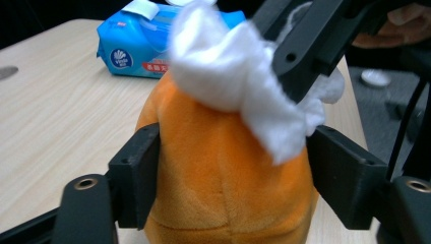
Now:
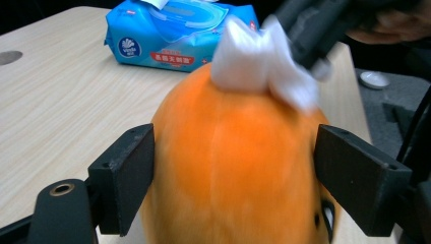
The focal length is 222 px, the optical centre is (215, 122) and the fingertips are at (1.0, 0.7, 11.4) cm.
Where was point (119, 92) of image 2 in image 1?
[112, 103]
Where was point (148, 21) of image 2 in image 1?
[139, 32]
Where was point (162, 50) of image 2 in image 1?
[153, 60]
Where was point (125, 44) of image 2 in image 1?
[117, 55]
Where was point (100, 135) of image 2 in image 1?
[91, 148]
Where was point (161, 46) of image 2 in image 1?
[152, 56]
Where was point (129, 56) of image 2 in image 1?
[121, 67]
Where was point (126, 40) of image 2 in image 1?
[118, 51]
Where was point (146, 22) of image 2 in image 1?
[137, 33]
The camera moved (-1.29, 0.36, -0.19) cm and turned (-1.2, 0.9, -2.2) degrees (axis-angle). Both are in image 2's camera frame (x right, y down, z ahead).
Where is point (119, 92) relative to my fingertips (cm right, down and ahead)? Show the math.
In image 1: (112, 103)
Lens distortion: small
With the camera's turn undone = (112, 103) rotated by (1.2, -0.9, 2.2) degrees = (108, 94)
Shift in x = 108 - 119 = -11 px
Pixels from centre = 108 - 215 = -107 px
Depth = (focal length × move right - pixels from centre × move ahead) / shift = (222 × (-1.29) - (-107) × (-0.19)) / (-11) = (-286.38 - 20.33) / (-11) = -306.71 / (-11) = 27.9 cm
Right of the camera = (x - centre x) × depth / focal length = (119 - 215) × 27.9 / 222 = -12.1 cm
Down from the camera = (y - centre y) × depth / focal length = (92 - 122) × 27.9 / 222 = -3.8 cm
Offset = (right, down, depth) - fingertips = (-12.1, -3.8, 27.9) - (1.0, 0.7, 11.4) = (-13.1, -4.5, 16.5) cm
If I closed now, would that point be between the fingertips? no
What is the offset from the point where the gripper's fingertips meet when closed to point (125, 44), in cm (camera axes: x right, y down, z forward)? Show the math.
In image 1: (117, 55)
Lens distortion: small
With the camera's turn undone = (117, 55) rotated by (1.2, -0.9, 2.2) degrees = (115, 46)
Shift in x = 115 - 125 = -10 px
Pixels from centre = 115 - 215 = -100 px
Depth = (focal length × move right - pixels from centre × move ahead) / shift = (222 × (-1.29) - (-100) × (-0.19)) / (-10) = (-286.38 - 19) / (-10) = -305.38 / (-10) = 30.5 cm
Right of the camera ≈ -12.5 cm
Down from the camera ≈ -10.8 cm
Offset = (right, down, depth) - fingertips = (-12.5, -10.8, 30.5) - (1.0, 0.7, 11.4) = (-13.5, -11.5, 19.1) cm
If I closed now, would that point be between the fingertips? no
